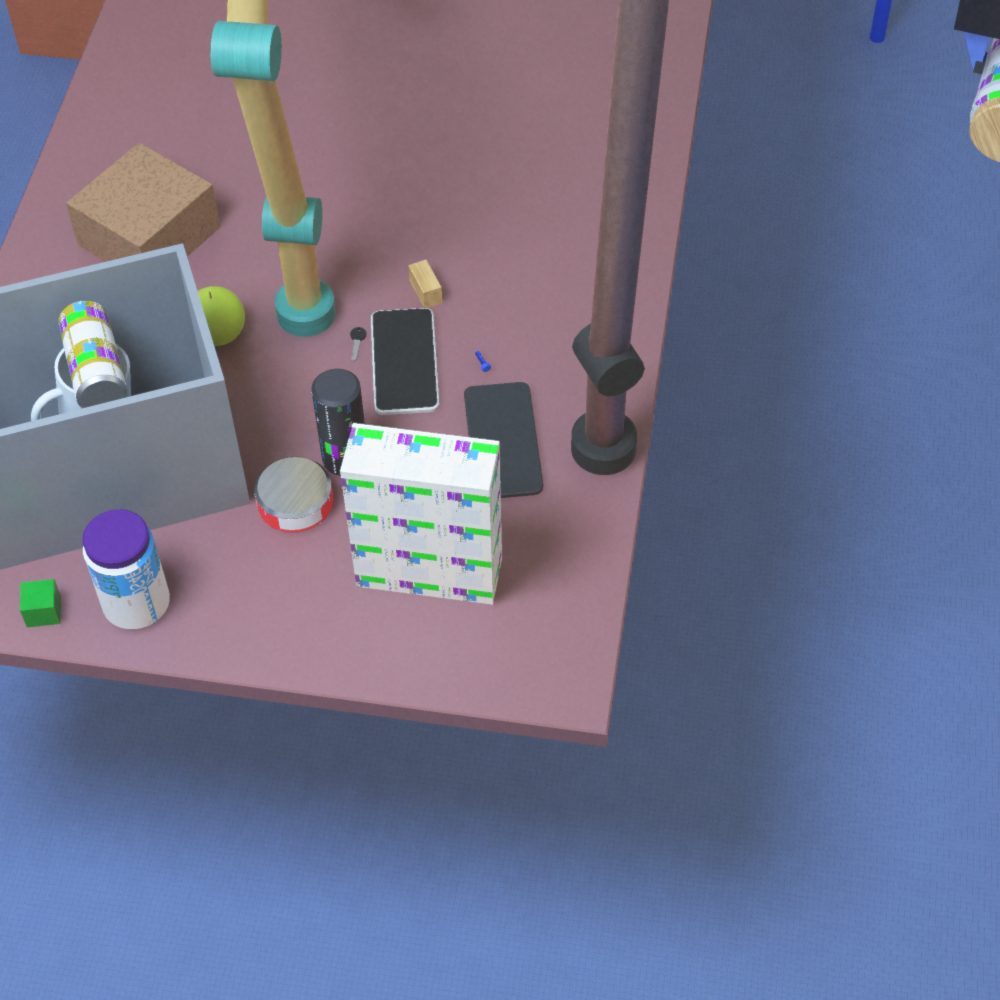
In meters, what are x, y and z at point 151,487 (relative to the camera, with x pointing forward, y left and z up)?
(2.047, 0.376, 0.013)

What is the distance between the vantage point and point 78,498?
2024 mm

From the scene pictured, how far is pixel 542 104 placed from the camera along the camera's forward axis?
2.490 m

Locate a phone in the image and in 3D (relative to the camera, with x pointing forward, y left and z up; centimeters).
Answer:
[404,361], at (223.1, 11.2, 16.3)

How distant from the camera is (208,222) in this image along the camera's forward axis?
2.343m

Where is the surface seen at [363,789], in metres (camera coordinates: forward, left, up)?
(2.641, 0.190, -0.402)

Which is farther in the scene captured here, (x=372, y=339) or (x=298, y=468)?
(x=372, y=339)

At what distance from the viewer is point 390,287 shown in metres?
2.309

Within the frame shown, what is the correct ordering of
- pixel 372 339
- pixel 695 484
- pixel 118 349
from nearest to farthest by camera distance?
pixel 118 349 < pixel 372 339 < pixel 695 484

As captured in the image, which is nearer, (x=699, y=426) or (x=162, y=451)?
(x=162, y=451)

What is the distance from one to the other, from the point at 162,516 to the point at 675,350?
122.3 cm

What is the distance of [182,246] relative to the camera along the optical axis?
2.054 m

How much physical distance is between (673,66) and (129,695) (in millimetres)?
1167

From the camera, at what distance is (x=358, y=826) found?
2.609m

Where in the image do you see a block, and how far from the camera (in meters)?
(425, 284), 2.272 meters

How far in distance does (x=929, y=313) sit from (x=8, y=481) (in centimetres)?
170.7

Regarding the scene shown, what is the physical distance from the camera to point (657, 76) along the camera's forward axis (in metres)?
1.695

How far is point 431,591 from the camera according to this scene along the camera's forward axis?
204.2 centimetres

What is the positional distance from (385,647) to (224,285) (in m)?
0.557
